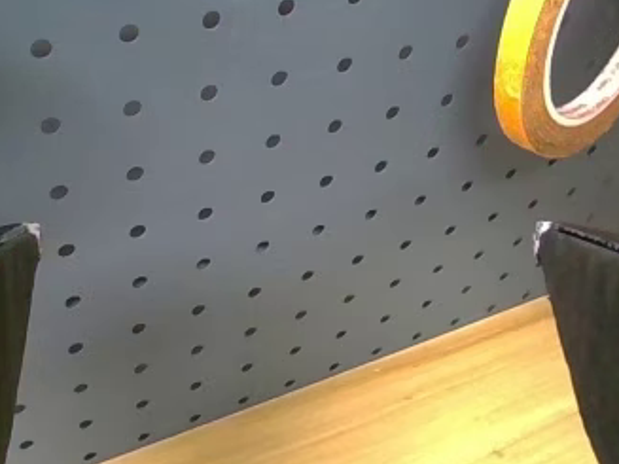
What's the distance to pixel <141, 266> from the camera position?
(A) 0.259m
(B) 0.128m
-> (A) 0.259m
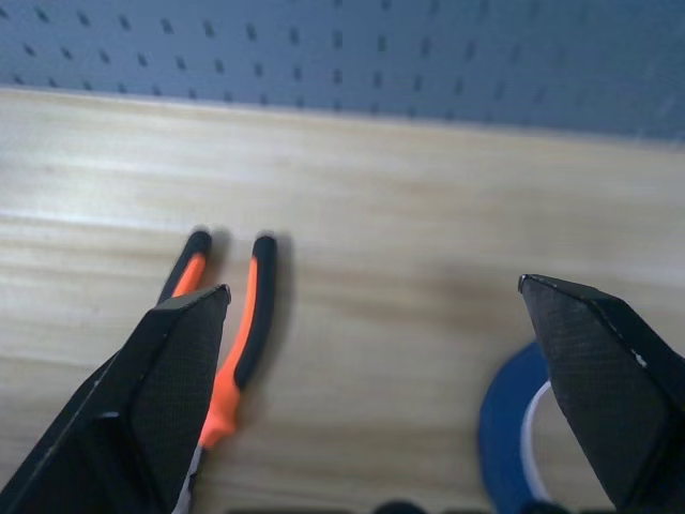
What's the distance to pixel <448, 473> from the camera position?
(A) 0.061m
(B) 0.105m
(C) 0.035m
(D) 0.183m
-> (D) 0.183m
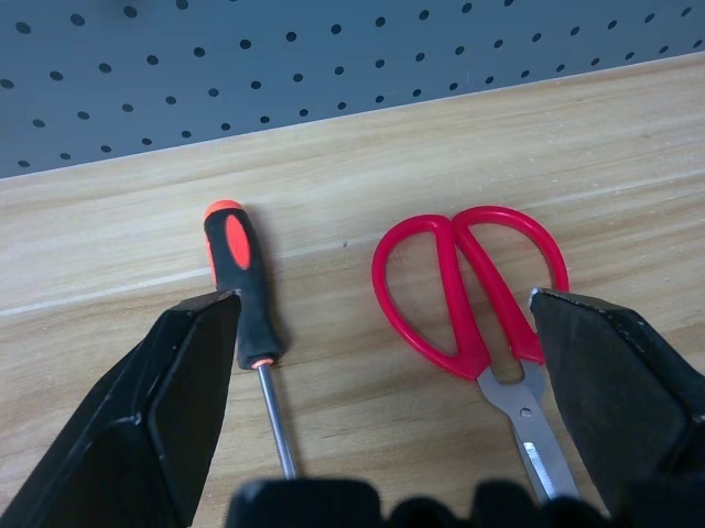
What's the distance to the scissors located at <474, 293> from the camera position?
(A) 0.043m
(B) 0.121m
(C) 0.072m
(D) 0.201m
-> (D) 0.201m
